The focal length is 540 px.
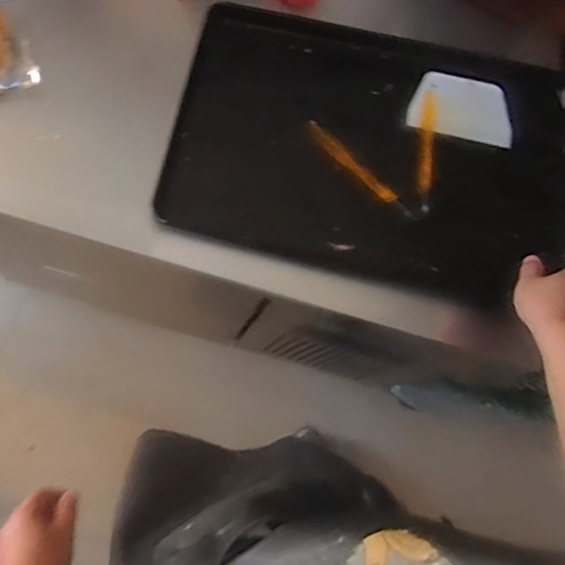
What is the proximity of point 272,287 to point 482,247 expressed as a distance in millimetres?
301

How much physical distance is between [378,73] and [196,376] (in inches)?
36.16

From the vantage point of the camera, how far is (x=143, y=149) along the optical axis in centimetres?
77.2

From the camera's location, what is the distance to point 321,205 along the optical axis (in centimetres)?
81.7

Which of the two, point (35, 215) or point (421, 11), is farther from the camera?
point (421, 11)

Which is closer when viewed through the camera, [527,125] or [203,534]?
[203,534]

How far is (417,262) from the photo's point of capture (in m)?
0.81

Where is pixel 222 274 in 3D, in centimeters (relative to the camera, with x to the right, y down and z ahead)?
(-9.9, -1.8, 81.0)

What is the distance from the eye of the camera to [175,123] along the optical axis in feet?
2.55

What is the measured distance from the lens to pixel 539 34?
3.160 ft

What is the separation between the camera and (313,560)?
379mm

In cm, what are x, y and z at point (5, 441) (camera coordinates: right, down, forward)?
(-75.5, 42.1, 139.4)

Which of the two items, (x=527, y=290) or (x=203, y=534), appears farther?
(x=527, y=290)

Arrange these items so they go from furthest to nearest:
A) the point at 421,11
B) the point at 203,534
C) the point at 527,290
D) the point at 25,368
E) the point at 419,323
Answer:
the point at 25,368, the point at 421,11, the point at 419,323, the point at 527,290, the point at 203,534

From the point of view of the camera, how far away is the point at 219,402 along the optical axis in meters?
1.49

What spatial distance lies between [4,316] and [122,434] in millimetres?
450

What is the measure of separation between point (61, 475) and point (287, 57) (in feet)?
3.89

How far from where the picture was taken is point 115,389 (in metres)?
1.42

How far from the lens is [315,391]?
5.168 ft

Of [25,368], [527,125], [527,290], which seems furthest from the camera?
[25,368]

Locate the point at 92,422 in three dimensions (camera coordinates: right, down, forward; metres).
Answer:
(-0.521, 0.363, 1.416)

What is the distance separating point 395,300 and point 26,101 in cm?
61.7

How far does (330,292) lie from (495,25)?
0.56 meters
